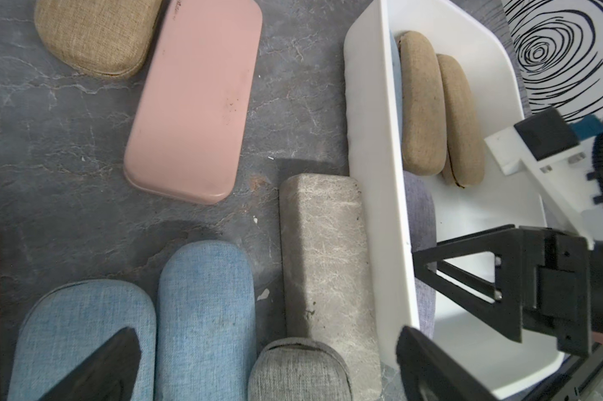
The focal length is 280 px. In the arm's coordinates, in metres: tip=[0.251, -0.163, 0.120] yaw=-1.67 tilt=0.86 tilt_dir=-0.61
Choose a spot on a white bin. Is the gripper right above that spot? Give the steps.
White bin: at (408, 6)
Where the gripper would land: (204, 304)
Error right in the image ≈ 0.202 m
Error up in the image ≈ 0.265 m
Image right, in the arm's axes = (cos(yaw), sin(yaw)) = (cos(-1.67), sin(-1.67)) = (-0.099, -0.995)
Image up, in the arm's axes = (-sin(yaw), cos(yaw)) = (0.995, -0.099)
Move = error right × image right + error up × image up = 0.202 × (-0.099, -0.995) + 0.265 × (0.995, -0.099) = (0.244, -0.227) m
Goal = tip + move = (0.251, -0.163) + (0.244, -0.227) = (0.495, -0.390) m
Length of the move = √(0.244² + (-0.227)²) = 0.333 m
Lined up (within 0.02 m)? 0.333 ≥ 0.02, so no
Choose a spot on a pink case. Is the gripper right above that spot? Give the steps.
Pink case: at (184, 145)
Where the gripper would land: (204, 304)
Error right in the image ≈ -0.016 m
Error up in the image ≈ 0.089 m
Image right, in the arm's axes = (cos(yaw), sin(yaw)) = (cos(-1.67), sin(-1.67)) = (-0.099, -0.995)
Image up, in the arm's axes = (-sin(yaw), cos(yaw)) = (0.995, -0.099)
Move = error right × image right + error up × image up = -0.016 × (-0.099, -0.995) + 0.089 × (0.995, -0.099) = (0.090, 0.007) m
Goal = tip + move = (0.251, -0.163) + (0.090, 0.007) = (0.341, -0.156) m
Length of the move = √(0.090² + 0.007²) = 0.090 m
Lined up (within 0.02 m)? 0.090 ≥ 0.02, so no
